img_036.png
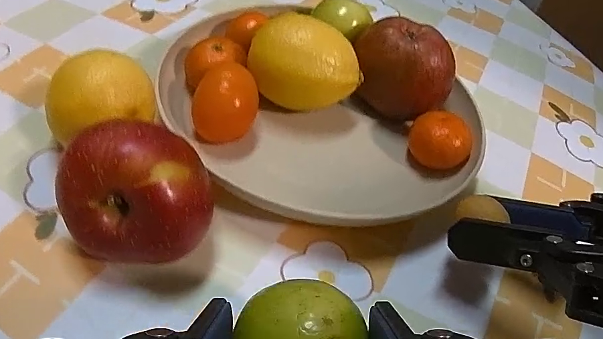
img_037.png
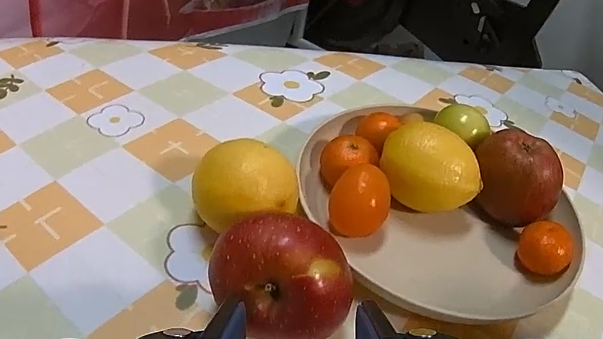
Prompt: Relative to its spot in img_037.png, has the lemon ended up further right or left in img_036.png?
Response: left

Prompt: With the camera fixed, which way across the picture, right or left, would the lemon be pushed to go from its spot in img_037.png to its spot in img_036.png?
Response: left

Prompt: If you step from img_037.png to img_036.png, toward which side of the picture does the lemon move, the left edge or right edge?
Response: left edge

